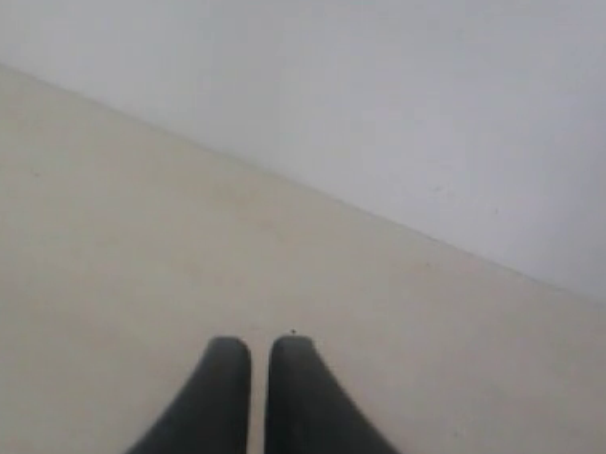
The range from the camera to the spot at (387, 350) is 0.53 m.
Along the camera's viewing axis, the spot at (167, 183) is 0.63 m out.
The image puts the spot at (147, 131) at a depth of 0.71 m.
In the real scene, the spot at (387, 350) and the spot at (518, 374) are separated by 0.11 m, point to point.
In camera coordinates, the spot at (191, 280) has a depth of 0.52 m.
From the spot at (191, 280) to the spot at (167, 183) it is 0.14 m.
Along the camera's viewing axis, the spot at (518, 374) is 0.57 m out.
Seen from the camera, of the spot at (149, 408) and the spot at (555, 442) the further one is the spot at (555, 442).
